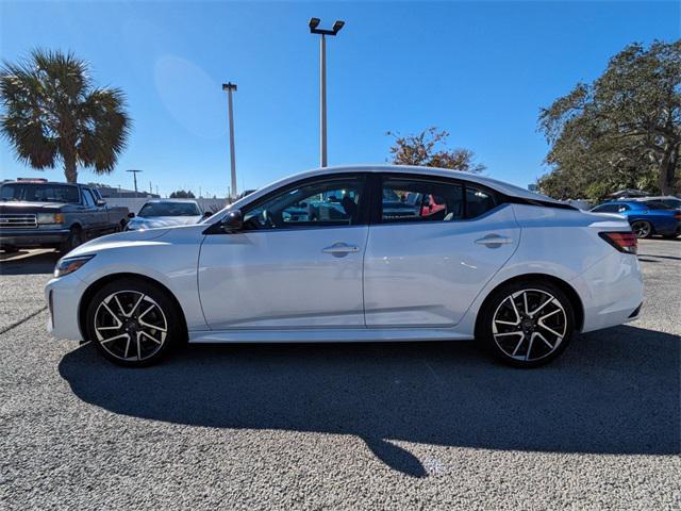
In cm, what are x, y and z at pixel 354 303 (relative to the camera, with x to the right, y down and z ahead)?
(11, 38, 289)

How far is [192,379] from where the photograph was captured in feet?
9.33

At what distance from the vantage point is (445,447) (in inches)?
82.7

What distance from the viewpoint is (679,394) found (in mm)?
2627

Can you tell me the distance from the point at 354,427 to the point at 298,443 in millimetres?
363

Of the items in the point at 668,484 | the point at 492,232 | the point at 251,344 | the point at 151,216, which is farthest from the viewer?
the point at 151,216

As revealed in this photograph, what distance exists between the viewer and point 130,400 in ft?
8.40

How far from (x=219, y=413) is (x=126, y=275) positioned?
1399 millimetres

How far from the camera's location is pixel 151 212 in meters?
9.24

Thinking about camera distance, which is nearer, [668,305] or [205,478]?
[205,478]

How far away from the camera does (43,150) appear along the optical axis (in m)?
13.9

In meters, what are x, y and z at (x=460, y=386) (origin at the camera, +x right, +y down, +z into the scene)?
(0.90, 0.98, 2.74)

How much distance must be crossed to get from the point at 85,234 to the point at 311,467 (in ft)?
30.4

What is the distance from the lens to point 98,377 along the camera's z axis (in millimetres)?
2877

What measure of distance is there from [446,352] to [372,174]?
1741 millimetres

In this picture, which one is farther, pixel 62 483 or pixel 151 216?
pixel 151 216

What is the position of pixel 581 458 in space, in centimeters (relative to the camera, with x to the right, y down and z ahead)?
(133, 111, 201)

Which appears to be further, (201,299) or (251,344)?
(251,344)

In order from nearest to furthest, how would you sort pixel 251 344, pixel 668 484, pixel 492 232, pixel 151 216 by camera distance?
pixel 668 484 → pixel 492 232 → pixel 251 344 → pixel 151 216

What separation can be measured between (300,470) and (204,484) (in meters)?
0.48

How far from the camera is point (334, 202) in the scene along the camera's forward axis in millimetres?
3025

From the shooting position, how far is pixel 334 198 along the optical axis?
3029 mm

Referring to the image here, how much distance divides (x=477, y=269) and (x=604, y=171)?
29.3 meters
